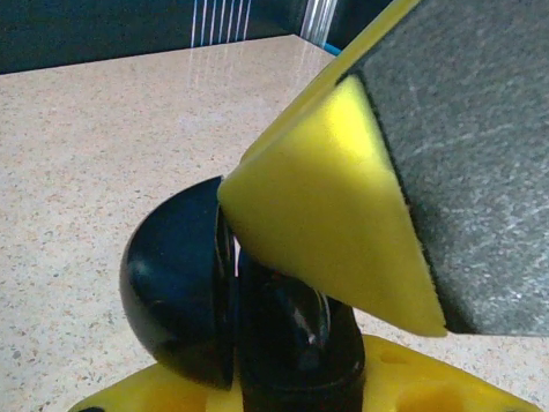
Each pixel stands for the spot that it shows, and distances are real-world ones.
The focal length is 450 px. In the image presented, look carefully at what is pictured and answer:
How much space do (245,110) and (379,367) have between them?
522 millimetres

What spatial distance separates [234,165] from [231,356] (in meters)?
0.409

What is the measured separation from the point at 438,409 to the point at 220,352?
0.112ft

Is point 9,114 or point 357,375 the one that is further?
point 9,114

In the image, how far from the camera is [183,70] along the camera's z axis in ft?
2.041

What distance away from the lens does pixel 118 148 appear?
0.454m

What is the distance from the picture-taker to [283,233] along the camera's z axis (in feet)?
0.221

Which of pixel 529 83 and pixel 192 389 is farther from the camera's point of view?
pixel 192 389

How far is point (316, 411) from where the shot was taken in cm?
6.3

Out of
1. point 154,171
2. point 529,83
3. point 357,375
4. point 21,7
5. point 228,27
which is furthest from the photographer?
point 228,27

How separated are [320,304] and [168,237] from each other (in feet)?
0.083

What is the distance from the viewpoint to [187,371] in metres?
0.064

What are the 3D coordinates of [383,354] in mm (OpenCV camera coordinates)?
(18, 25, 76)

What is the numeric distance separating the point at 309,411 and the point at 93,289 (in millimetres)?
291

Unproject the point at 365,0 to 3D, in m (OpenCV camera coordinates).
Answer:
(0.164, -0.369, 0.789)

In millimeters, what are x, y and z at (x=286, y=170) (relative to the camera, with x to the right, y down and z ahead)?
(2, -5, 60)

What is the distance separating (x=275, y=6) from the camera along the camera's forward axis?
0.775 meters

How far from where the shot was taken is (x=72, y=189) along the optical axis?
0.395m

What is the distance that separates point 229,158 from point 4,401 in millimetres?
293

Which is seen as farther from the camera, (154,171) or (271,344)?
(154,171)

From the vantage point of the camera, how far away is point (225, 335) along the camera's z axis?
0.218ft

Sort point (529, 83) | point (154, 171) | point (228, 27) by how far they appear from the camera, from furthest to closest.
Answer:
1. point (228, 27)
2. point (154, 171)
3. point (529, 83)

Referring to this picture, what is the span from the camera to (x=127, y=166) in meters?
0.434
